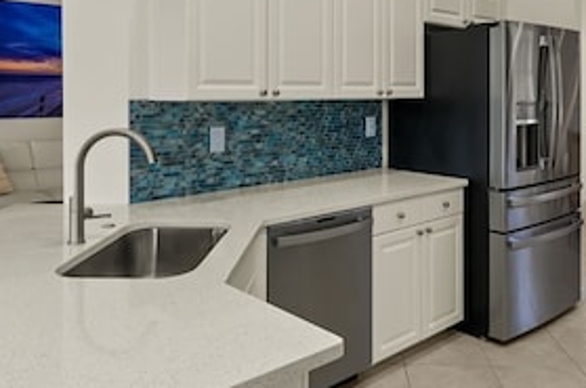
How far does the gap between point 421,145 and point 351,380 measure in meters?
1.39

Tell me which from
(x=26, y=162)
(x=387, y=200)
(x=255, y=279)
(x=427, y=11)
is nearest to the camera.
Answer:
(x=255, y=279)

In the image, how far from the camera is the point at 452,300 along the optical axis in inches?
131

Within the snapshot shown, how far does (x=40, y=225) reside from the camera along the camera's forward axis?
2.17 m

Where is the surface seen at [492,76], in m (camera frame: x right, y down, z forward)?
(1.06, -0.63, 3.06)

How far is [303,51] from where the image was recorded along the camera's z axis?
285 cm

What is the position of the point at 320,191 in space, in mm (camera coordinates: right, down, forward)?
(144, -27, 2985)

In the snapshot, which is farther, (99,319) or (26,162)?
(26,162)

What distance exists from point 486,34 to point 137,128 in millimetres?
1845

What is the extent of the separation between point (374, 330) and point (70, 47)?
1.86 metres

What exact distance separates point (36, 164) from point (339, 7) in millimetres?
3859

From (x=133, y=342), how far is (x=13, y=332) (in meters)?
0.24

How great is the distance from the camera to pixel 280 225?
95.9 inches

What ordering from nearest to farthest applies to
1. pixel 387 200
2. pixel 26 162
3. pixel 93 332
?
pixel 93 332 < pixel 387 200 < pixel 26 162

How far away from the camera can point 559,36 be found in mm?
3334

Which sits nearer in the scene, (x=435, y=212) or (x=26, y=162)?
(x=435, y=212)

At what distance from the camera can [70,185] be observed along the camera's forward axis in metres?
2.40

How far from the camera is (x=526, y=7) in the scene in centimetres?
392

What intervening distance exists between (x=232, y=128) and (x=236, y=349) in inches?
81.1

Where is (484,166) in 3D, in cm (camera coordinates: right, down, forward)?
(104, -16, 318)

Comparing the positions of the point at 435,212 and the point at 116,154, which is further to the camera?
the point at 435,212

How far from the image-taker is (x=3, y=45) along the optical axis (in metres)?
5.68

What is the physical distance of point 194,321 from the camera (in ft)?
3.98
